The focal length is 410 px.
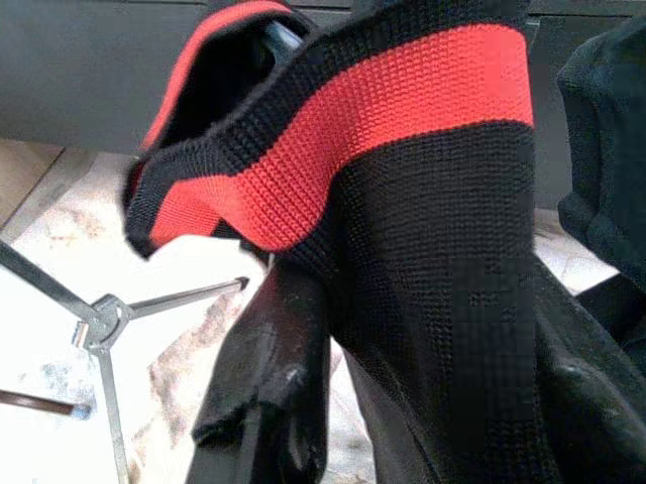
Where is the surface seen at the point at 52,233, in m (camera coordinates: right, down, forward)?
(-0.703, -0.010, 1.042)

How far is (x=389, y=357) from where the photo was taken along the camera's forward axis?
0.076 metres

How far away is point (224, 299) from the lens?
2.964ft

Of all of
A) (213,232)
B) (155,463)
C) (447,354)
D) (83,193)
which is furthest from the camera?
(83,193)

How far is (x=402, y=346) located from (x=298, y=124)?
0.041 metres

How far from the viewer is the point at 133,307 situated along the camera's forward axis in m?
0.665

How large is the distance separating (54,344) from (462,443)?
3.426 feet

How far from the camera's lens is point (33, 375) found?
850mm

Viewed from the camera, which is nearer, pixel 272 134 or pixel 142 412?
pixel 272 134

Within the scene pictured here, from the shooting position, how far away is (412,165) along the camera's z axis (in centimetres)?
6.3

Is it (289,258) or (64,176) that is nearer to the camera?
(289,258)

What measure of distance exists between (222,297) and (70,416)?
369 mm

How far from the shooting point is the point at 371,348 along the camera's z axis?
0.080 metres

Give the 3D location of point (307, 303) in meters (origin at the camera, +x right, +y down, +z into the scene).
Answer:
(-0.003, 0.011, 0.065)

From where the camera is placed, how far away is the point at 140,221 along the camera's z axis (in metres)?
0.091

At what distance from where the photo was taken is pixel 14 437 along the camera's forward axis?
790 millimetres

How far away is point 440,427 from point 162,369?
2.892ft

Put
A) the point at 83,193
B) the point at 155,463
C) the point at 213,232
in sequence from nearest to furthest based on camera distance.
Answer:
1. the point at 213,232
2. the point at 155,463
3. the point at 83,193

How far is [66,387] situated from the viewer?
2.724ft

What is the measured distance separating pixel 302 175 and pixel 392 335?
3.2cm

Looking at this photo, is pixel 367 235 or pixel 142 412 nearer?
pixel 367 235

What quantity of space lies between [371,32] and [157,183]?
0.049 meters

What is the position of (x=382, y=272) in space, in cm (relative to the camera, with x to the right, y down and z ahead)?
(1.0, 0.6, 7.0)
